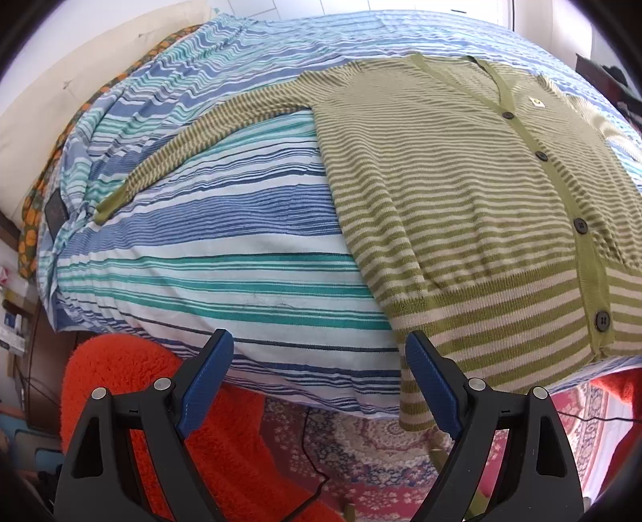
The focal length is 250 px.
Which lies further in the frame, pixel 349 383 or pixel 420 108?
pixel 420 108

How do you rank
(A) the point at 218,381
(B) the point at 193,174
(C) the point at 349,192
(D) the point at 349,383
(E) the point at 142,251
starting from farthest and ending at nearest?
1. (B) the point at 193,174
2. (E) the point at 142,251
3. (C) the point at 349,192
4. (D) the point at 349,383
5. (A) the point at 218,381

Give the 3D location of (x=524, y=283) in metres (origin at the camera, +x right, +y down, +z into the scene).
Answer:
(0.130, 0.011, 0.115)

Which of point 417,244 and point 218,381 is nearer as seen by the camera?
point 218,381

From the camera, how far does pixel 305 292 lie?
155 mm

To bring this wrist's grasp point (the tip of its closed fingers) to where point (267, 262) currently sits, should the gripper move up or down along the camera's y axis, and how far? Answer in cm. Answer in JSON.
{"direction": "up", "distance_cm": 3.7}

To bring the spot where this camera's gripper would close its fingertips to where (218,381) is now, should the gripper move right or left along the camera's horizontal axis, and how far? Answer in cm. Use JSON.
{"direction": "left", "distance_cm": 4.2}

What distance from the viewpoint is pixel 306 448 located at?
19.02 inches

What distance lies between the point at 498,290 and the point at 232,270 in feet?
0.587

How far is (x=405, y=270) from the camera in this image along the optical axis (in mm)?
133

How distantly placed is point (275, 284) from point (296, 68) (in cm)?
47.4

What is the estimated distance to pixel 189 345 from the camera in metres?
0.172

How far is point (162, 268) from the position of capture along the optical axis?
190mm

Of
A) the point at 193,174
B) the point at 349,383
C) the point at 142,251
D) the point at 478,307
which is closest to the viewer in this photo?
the point at 478,307

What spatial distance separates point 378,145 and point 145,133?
0.509 m

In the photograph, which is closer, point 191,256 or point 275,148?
point 191,256

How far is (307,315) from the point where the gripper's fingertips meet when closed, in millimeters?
21

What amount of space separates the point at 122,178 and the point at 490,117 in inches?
23.64

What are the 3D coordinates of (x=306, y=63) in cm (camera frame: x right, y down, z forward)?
(-2.4, -43.2, 39.7)

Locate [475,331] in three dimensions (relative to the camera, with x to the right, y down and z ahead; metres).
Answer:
(0.092, 0.038, 0.120)

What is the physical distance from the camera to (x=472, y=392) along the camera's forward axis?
0.062 metres

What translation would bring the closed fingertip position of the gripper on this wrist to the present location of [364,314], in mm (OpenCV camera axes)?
(28, -6, 13)

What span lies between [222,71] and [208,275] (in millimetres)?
690

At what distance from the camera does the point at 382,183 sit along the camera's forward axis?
16.1cm

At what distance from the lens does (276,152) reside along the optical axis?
234 millimetres

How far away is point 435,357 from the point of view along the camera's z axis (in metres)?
0.085

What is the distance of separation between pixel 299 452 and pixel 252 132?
65.7 centimetres
